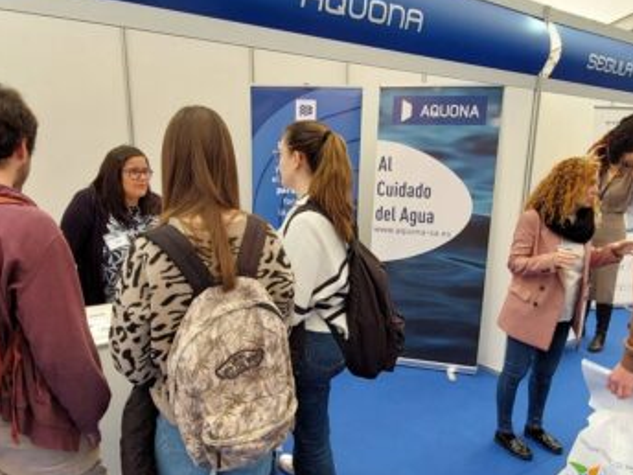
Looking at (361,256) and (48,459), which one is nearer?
(48,459)

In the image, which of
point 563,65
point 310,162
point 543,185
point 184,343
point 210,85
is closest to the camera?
point 184,343

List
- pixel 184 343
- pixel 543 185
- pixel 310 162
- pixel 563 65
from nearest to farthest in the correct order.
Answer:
1. pixel 184 343
2. pixel 310 162
3. pixel 543 185
4. pixel 563 65

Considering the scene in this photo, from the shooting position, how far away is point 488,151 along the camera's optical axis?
3.26 meters

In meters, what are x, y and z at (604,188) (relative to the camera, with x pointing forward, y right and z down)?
(3.66, 2.12, -0.34)

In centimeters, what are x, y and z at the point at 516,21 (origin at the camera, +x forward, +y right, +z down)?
(279, 108, -114)

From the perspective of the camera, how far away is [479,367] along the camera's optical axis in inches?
139

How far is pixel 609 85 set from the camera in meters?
3.46

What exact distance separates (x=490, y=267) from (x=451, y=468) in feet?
4.76

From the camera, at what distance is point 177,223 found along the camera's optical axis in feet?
4.00

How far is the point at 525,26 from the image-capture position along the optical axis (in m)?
2.83

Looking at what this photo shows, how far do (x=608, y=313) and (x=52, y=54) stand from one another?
4.47 metres

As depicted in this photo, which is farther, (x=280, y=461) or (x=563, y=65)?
(x=563, y=65)

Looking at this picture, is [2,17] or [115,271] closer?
[115,271]

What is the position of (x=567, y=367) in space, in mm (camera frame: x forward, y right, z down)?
(3587, 1866, 974)

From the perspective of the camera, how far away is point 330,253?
155 centimetres

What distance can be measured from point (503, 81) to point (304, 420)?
86.7 inches

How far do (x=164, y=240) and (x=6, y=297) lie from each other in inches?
14.5

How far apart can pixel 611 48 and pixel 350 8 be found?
2205 mm

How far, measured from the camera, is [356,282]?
1587 mm

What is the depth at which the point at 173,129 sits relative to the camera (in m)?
1.24

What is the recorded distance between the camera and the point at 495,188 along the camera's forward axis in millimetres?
3316

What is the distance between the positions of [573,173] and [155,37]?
298 centimetres
